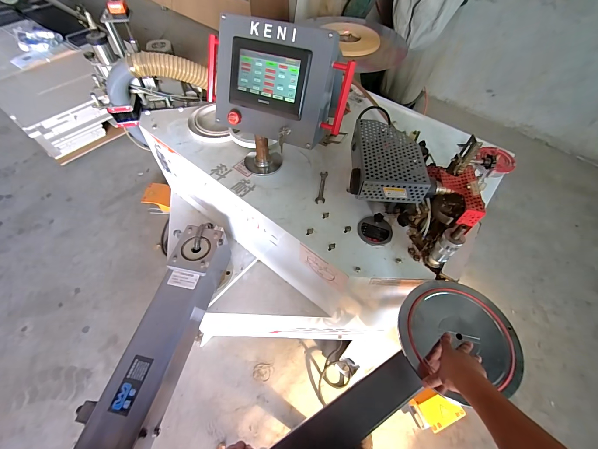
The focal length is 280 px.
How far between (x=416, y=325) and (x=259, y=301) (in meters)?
0.63

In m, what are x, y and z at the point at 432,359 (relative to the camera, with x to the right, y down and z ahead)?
(0.334, 0.337, 0.693)

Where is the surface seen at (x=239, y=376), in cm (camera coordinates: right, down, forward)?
(-30.2, 77.5, 141.1)

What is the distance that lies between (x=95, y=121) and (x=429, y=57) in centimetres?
269.5

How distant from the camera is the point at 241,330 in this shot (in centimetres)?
150.4

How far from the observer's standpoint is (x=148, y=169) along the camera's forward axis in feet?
6.88

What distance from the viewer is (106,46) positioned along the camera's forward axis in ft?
3.36

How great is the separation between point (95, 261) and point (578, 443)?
285.4 cm

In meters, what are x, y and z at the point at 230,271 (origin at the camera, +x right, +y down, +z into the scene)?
(-0.297, 0.204, 1.201)

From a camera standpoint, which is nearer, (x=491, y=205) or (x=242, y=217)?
(x=242, y=217)

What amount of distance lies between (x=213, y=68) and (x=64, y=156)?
6.481 ft

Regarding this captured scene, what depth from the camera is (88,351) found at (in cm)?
145.5

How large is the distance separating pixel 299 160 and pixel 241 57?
1.466ft

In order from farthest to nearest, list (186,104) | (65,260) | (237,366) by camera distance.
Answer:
(65,260)
(237,366)
(186,104)

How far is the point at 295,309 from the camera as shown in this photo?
1130mm

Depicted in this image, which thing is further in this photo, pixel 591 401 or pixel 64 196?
pixel 64 196

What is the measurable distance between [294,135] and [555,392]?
194.9 cm

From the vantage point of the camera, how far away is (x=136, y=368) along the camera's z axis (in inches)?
32.58

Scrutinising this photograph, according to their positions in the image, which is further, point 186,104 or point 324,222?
point 186,104

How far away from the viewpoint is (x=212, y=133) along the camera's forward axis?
44.04 inches

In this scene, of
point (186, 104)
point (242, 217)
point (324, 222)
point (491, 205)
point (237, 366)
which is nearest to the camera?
point (324, 222)

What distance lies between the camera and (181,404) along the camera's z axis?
1.35 meters

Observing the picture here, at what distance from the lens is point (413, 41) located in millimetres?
2089
